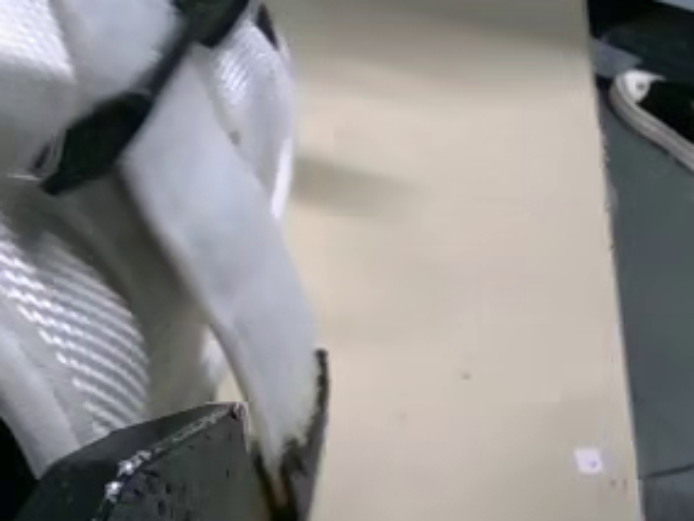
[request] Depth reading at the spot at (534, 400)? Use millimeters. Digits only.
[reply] 166
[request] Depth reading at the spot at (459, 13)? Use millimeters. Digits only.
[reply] 273
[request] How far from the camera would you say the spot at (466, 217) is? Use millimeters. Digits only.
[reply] 206
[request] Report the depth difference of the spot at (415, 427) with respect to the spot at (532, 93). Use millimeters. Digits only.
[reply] -86
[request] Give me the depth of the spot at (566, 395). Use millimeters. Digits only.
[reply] 168
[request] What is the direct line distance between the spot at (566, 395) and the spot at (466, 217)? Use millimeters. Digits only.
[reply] 52
